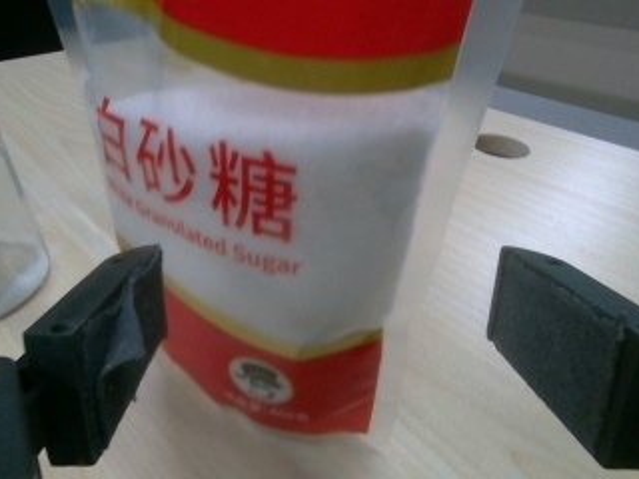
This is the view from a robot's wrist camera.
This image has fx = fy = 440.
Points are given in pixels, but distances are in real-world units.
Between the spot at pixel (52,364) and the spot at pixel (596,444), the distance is 4 inches.
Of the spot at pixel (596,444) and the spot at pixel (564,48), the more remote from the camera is the spot at pixel (564,48).
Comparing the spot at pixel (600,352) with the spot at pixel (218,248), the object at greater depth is the spot at pixel (218,248).
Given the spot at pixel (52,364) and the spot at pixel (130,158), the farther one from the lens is the spot at pixel (130,158).
